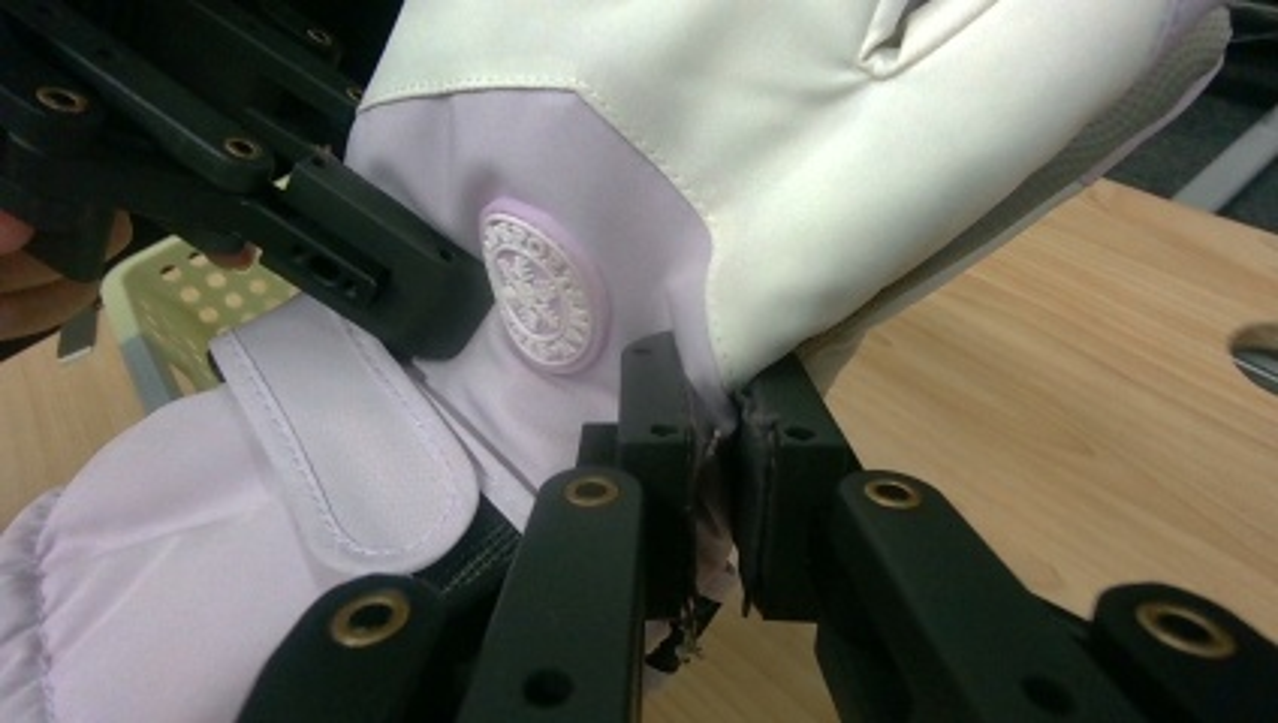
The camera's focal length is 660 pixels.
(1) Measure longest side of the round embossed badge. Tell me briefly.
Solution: About 1.2 inches, I think.
